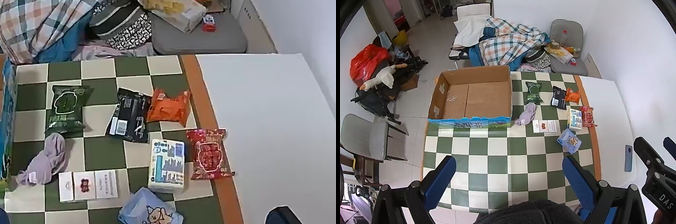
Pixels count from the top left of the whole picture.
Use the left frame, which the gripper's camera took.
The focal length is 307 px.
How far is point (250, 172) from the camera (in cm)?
60.7
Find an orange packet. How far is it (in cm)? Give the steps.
Location: (169, 107)
Edges: (150, 103), (190, 109)
Size in the image = √((190 - 150)² + (109 - 103)²) = 40 px
Real size ≈ 8.6 cm
Depth = focal length · real size / size in the image = 307 · 8.6 / 40 = 66.0 cm
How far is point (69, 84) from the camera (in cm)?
69.5
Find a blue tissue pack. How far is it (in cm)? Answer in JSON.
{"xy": [152, 222], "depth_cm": 51.6}
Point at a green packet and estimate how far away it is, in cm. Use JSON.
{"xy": [65, 110], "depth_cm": 61.0}
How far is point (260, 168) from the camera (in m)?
0.61
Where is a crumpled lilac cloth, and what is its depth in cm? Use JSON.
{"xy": [48, 166], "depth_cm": 54.6}
